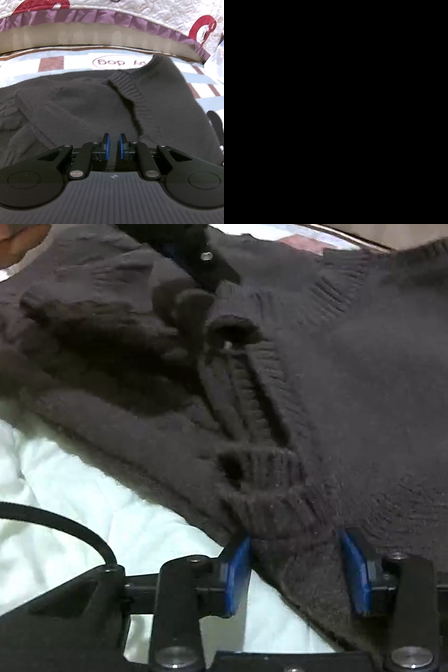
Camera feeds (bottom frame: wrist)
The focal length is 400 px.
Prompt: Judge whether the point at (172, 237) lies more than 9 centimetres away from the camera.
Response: Yes.

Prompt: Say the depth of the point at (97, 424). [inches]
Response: 7.6 inches.

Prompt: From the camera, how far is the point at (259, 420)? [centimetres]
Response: 16.8 centimetres.

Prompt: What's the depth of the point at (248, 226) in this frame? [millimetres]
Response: 519 millimetres.

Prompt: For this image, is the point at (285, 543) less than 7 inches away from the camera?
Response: Yes.

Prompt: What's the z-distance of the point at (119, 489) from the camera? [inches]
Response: 7.3 inches.

